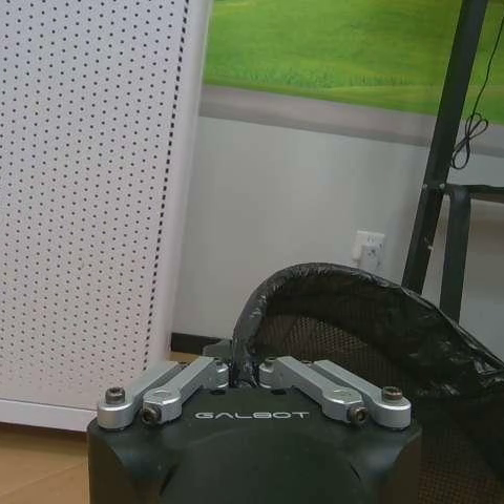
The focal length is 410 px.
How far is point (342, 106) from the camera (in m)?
1.132
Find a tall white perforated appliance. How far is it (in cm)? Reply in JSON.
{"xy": [40, 116], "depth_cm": 62.8}
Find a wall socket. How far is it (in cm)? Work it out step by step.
Position in the image: (369, 244)
Edges: (352, 249), (382, 253)
Apparent size = sqrt((382 - 352)^2 + (253 - 249)^2) = 30 px
Actual size ≈ 8.3 cm
Distance = focal length * actual size / apparent size = 410 * 8.3 / 30 = 113.4 cm
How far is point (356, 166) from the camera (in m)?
1.160
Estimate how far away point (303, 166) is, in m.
1.161
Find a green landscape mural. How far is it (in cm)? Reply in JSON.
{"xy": [376, 53], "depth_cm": 110.8}
